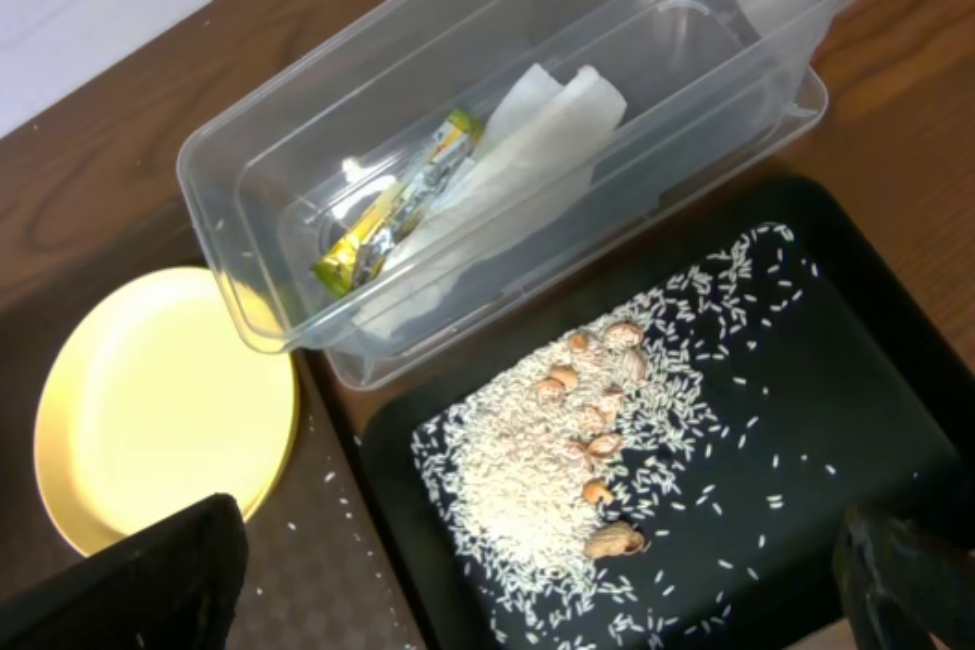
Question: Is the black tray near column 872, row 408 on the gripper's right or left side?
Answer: right

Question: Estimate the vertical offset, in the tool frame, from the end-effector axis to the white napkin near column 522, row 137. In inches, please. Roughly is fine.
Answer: up 1 inch

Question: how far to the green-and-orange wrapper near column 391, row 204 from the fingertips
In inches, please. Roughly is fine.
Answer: about 11 inches

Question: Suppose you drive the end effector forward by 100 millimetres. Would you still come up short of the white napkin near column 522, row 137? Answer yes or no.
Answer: yes

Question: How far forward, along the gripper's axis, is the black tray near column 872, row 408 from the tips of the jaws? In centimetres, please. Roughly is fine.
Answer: about 18 centimetres

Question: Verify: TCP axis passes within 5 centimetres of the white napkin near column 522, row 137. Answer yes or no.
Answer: yes

